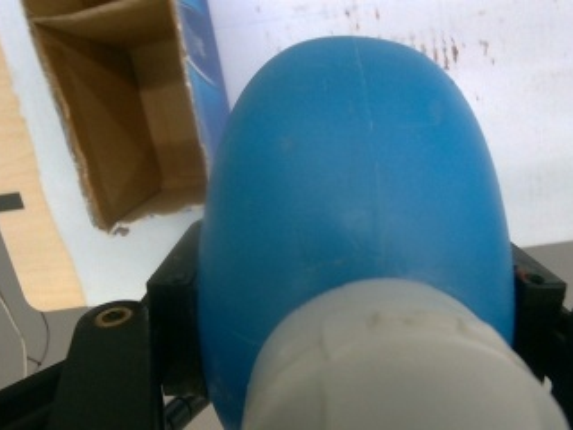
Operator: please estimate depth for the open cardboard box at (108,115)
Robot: 0.352 m
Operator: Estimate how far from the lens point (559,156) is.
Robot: 0.446 m
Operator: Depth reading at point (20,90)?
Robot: 0.440 m
